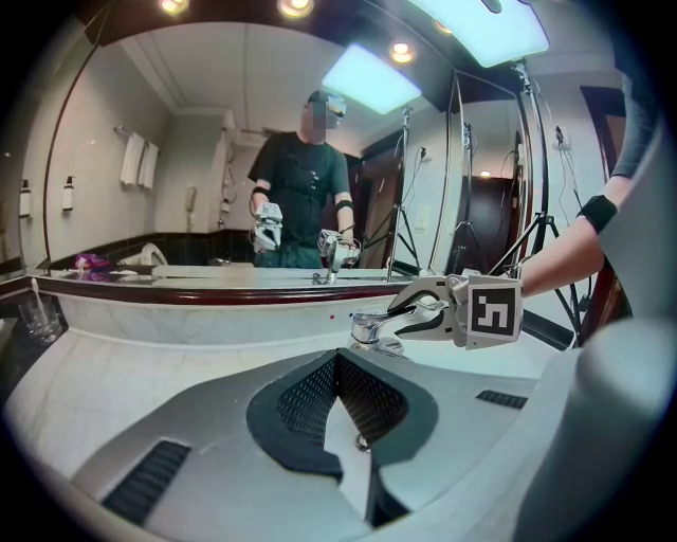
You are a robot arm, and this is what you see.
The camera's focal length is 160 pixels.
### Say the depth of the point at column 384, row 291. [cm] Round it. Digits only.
42

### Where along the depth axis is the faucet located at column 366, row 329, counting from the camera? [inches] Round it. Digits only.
11

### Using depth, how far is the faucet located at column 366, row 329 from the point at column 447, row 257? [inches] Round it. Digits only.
32

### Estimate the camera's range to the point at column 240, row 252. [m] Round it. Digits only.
1.95

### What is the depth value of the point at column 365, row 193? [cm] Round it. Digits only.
183

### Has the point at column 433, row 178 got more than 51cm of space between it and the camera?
yes

